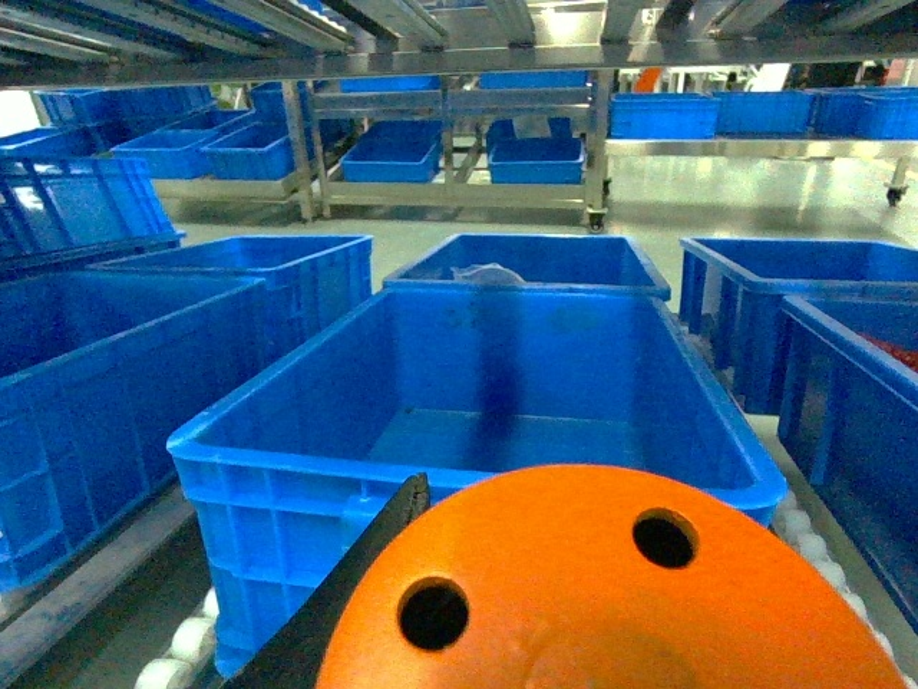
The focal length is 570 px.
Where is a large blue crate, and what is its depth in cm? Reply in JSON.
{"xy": [578, 264], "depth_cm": 108.3}
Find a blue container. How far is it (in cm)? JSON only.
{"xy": [476, 352], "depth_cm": 69.6}
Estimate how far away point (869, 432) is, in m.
0.472
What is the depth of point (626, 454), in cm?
62.8
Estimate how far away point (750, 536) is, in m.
0.073
